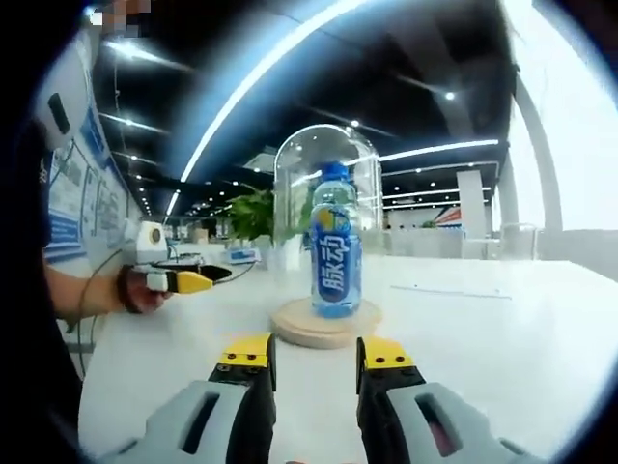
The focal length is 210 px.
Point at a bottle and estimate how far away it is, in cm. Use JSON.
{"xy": [335, 222], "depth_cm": 25.0}
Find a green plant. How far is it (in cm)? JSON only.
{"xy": [252, 212], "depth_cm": 62.4}
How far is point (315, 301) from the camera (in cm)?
27.4
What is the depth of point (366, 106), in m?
2.588
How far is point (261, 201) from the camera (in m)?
0.626
